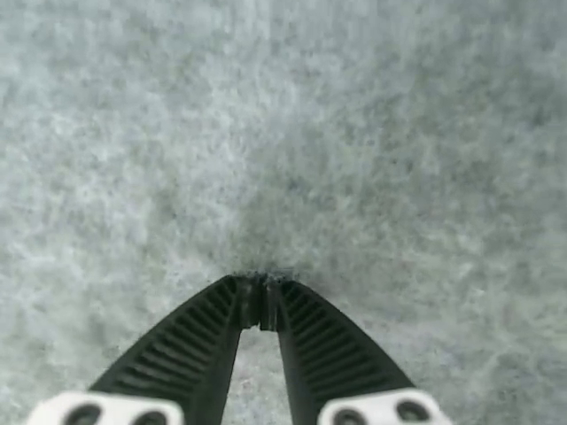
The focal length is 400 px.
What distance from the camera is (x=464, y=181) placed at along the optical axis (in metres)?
0.115

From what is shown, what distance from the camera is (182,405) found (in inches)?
3.00

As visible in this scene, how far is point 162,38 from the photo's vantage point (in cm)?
10.3

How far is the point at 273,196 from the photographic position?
116 mm

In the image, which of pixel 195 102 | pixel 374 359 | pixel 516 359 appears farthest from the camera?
pixel 516 359

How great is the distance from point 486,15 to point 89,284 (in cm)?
13.6

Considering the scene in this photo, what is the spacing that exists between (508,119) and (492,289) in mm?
51

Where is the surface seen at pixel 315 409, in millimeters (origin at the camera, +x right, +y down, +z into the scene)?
(7, 39, 78)

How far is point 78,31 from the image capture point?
0.336 feet

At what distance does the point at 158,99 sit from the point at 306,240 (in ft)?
0.188

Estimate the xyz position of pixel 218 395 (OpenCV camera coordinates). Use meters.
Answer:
(-0.014, 0.043, 0.093)

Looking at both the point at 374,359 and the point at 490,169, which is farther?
the point at 490,169

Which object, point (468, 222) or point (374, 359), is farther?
point (468, 222)

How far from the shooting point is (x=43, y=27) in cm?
10.2

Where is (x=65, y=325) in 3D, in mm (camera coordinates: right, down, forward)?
(-68, 37, 127)

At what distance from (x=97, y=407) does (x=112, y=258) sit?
0.056m

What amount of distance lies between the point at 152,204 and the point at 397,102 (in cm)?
7.4

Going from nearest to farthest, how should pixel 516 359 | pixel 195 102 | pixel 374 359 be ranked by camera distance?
pixel 374 359 → pixel 195 102 → pixel 516 359

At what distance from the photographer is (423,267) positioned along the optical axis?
12.1 centimetres

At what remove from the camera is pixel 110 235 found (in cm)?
11.9

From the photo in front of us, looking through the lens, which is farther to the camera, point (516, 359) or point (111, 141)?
point (516, 359)

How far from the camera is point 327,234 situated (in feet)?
0.390
